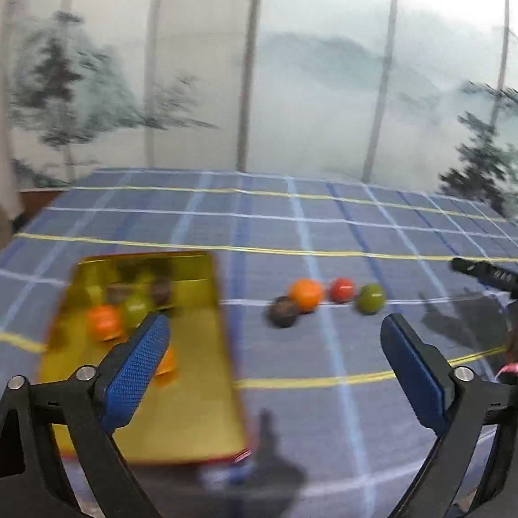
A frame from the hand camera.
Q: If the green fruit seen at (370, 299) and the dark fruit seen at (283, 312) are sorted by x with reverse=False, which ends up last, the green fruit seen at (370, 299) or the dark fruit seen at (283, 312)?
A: the green fruit
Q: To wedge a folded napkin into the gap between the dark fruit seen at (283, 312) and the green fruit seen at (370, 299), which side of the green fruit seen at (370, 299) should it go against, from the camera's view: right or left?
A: left
